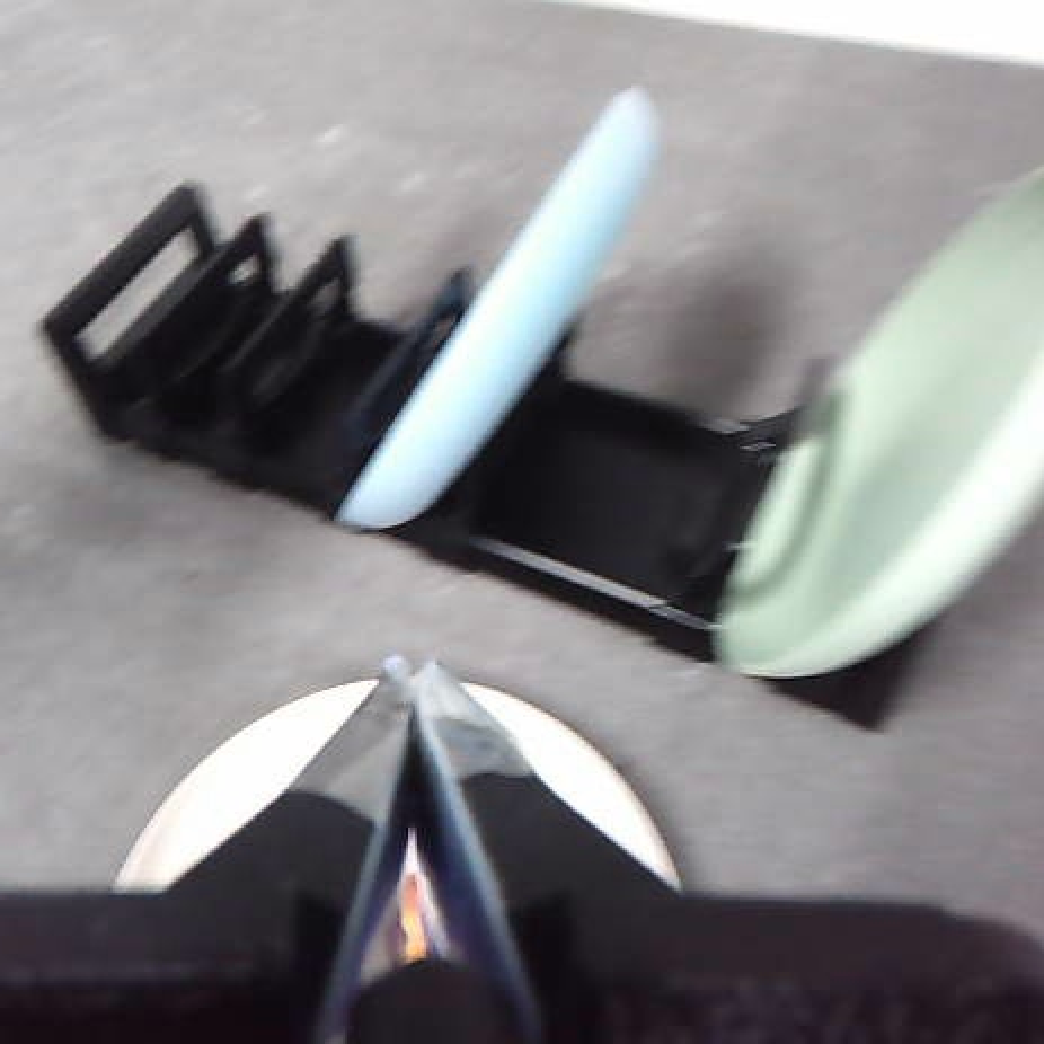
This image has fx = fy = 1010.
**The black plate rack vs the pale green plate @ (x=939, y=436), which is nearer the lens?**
pale green plate

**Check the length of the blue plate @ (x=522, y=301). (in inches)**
7.0

